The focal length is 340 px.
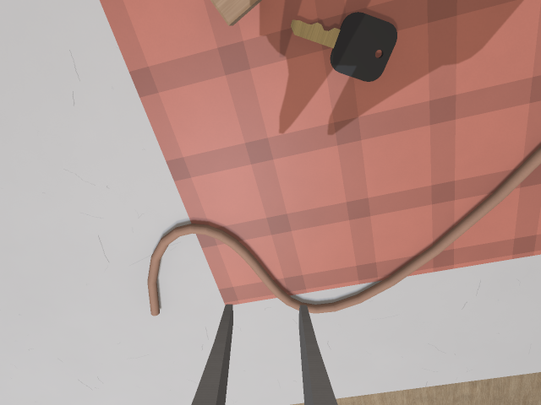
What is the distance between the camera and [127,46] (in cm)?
17.0

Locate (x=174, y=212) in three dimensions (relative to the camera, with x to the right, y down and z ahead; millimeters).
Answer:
(-61, 6, 216)

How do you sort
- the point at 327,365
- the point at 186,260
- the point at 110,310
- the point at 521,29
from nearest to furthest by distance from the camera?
the point at 521,29 < the point at 186,260 < the point at 110,310 < the point at 327,365

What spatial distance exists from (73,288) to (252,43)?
0.700 ft

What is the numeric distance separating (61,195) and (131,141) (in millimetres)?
62

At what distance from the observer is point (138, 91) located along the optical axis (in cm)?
18.1

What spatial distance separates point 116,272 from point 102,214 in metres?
0.047

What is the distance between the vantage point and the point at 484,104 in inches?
7.06

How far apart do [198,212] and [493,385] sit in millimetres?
1827

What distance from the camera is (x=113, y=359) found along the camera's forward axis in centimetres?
28.5

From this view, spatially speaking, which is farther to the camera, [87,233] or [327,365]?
[327,365]

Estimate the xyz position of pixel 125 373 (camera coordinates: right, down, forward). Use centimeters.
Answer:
(-12.6, 14.9, 29.4)

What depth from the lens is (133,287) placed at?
9.70 inches

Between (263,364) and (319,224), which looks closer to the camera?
(319,224)

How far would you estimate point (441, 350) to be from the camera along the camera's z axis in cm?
27.0

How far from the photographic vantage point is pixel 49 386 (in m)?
0.305

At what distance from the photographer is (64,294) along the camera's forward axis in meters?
0.251
